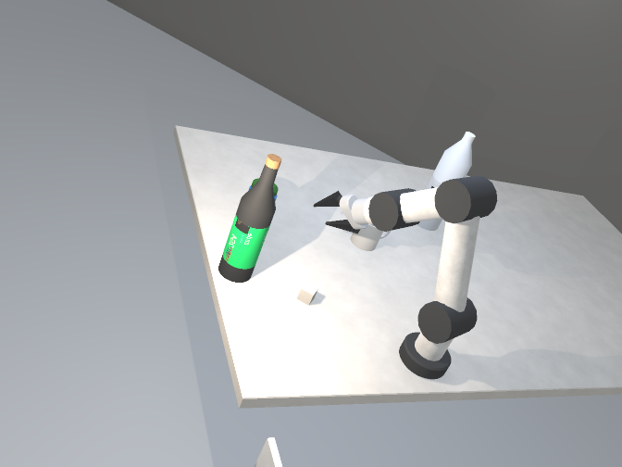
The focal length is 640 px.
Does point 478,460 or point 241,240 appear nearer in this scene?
point 241,240

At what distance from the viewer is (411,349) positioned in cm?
136.6

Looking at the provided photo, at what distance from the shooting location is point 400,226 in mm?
1385

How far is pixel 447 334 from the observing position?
128.1 cm

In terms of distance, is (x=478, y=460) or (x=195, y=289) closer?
(x=478, y=460)

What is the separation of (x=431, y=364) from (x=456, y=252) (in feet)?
0.854

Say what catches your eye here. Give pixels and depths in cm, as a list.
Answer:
- block (307, 293): 141.7 cm
- bottle (250, 225): 132.8 cm

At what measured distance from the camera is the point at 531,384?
1.465 m

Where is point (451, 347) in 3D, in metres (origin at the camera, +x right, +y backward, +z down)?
(0.329, -1.478, 0.266)

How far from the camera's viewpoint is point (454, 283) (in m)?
1.276

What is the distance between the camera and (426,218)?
1323 mm

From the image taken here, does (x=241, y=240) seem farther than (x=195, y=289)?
No

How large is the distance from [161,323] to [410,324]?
4.321ft

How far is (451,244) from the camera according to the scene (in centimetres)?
126.0

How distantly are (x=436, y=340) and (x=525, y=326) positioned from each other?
0.464 metres

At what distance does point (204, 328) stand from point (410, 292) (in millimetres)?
1206

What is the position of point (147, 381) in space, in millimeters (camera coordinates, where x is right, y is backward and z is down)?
(-572, -2279, 518)

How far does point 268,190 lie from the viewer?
1.308 m
